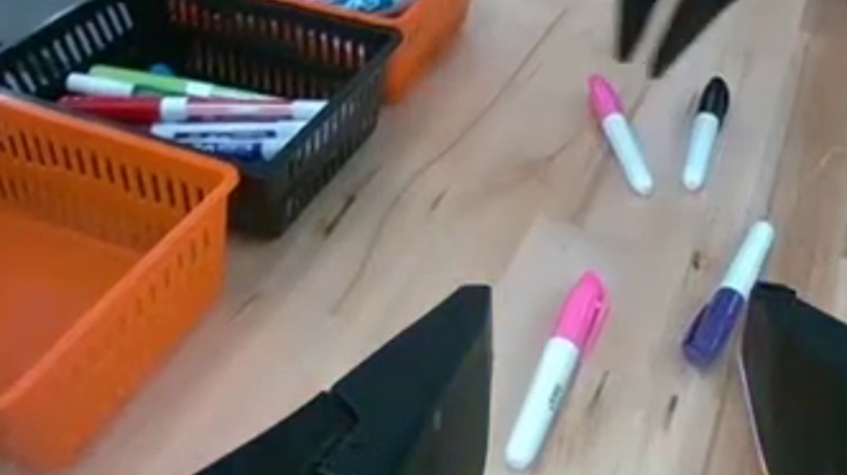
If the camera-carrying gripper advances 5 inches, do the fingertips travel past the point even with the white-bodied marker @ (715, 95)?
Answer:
no
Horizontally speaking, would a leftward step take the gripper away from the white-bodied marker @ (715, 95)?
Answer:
yes
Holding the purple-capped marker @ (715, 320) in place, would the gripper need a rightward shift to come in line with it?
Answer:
yes
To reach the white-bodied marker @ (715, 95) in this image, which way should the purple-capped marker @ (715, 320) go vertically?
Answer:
up
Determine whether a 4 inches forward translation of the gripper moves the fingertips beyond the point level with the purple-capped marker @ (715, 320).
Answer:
no
